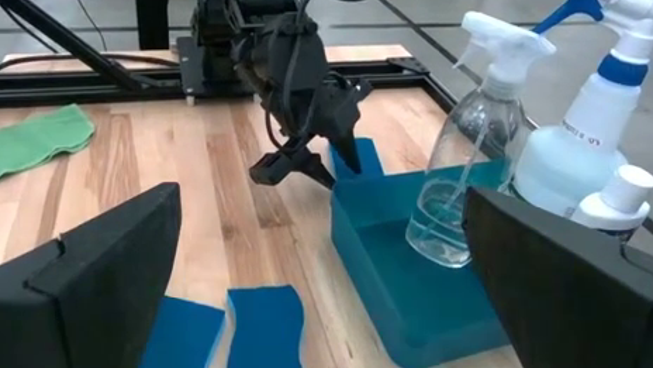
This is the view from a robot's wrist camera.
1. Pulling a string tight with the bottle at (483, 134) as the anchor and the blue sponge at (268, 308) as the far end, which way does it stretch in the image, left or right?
left
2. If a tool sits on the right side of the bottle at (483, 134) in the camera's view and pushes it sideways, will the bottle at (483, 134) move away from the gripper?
no
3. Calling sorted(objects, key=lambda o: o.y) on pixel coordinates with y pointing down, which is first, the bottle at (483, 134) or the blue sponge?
the bottle
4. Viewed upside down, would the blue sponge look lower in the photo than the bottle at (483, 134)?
no
